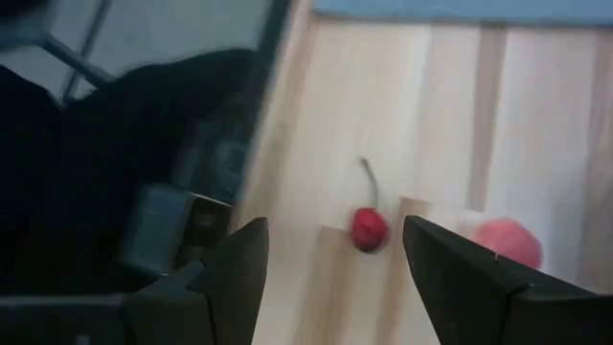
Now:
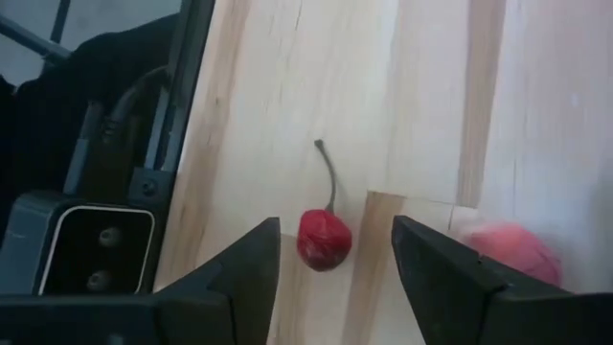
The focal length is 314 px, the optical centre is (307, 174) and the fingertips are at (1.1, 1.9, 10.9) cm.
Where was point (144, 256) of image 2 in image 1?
[222, 235]
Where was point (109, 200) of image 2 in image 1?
[208, 194]
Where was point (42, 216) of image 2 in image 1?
[176, 200]
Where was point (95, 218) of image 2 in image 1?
[203, 204]
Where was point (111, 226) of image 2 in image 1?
[207, 212]
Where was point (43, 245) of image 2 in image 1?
[179, 219]
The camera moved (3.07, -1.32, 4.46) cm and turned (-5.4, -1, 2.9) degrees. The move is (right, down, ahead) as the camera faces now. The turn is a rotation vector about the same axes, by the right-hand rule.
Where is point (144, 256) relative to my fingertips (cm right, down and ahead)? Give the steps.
Match in image 1: (222, 235)
Lens distortion: small
Corrected for the turn = (222, 235) rotated by (5.4, 1, -2.9) degrees = (231, 209)
Shift in x = 231 - 144 = 87 px
Pixels from centre = 231 - 307 = -76 px
Depth = (focal length * move right - pixels from centre * move ahead) / shift = (314 * 3.07 - (-76) * 4.46) / 87 = (963.98 - (-338.96)) / 87 = 1302.94 / 87 = 15.0 cm
Right of the camera = (x - centre x) * depth / focal length = (144 - 307) * 15.0 / 314 = -7.8 cm
Down from the camera = (y - centre y) * depth / focal length = (256 - 174) * 15.0 / 314 = 3.9 cm
From the fingertips = (right, down, depth) - fingertips = (-7.8, 3.9, 15.0) - (1.1, 1.9, 10.9) = (-8.9, 2.0, 4.1) cm
Between the fingers? no
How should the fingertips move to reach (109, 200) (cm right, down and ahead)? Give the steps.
Match in image 1: (208, 194)
Lens distortion: small
Corrected for the turn = (208, 194) rotated by (5.4, 1, -2.9) degrees = (215, 169)
Shift in x = 215 - 109 = 106 px
Pixels from centre = 215 - 307 = -92 px
Depth = (focal length * move right - pixels from centre * move ahead) / shift = (314 * 3.07 - (-92) * 4.46) / 106 = (963.98 - (-410.32)) / 106 = 1374.3 / 106 = 13.0 cm
Right of the camera = (x - centre x) * depth / focal length = (109 - 307) * 13.0 / 314 = -8.2 cm
Down from the camera = (y - centre y) * depth / focal length = (200 - 174) * 13.0 / 314 = 1.1 cm
From the fingertips = (right, down, depth) - fingertips = (-8.2, 1.1, 13.0) - (1.1, 1.9, 10.9) = (-9.3, -0.8, 2.1) cm
Between the fingers? no
